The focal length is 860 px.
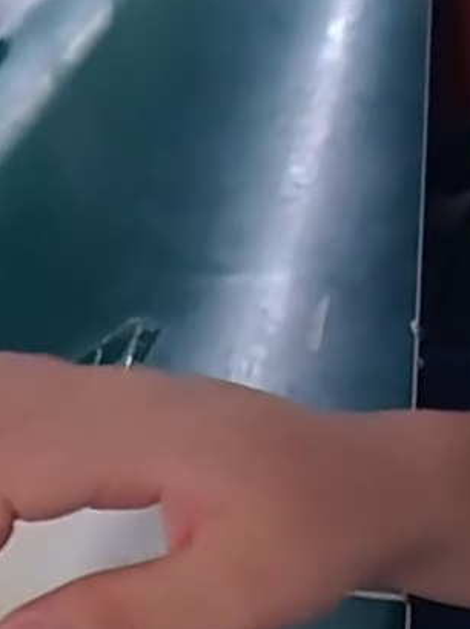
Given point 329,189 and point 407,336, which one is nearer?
point 407,336

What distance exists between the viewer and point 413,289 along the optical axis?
0.462 m

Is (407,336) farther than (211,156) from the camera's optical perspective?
No

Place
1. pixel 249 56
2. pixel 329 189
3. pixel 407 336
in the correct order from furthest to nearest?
pixel 249 56
pixel 329 189
pixel 407 336

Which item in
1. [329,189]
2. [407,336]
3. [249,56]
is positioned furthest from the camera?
[249,56]

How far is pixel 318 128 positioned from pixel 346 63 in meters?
0.100

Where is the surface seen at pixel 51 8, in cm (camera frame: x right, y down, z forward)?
(-16.8, -27.8, 89.8)

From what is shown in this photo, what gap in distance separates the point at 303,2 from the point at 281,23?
3.8cm

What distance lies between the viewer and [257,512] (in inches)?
6.87

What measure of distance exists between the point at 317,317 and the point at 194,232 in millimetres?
113

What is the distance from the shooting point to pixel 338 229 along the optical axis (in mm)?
506

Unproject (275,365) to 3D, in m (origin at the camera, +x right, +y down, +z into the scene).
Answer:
(0.020, 0.025, 0.410)

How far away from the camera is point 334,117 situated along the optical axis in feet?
2.165

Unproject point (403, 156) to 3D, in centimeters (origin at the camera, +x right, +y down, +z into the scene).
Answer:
(10.9, -9.8, 57.0)

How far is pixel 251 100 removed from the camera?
66.1 cm

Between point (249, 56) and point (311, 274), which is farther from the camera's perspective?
point (249, 56)

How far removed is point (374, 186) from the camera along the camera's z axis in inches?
21.48

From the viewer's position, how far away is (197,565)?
0.551ft

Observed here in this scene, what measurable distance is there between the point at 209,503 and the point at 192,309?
27.7 cm

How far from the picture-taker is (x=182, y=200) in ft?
1.847

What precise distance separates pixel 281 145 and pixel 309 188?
0.215ft

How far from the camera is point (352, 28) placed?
76.9 centimetres
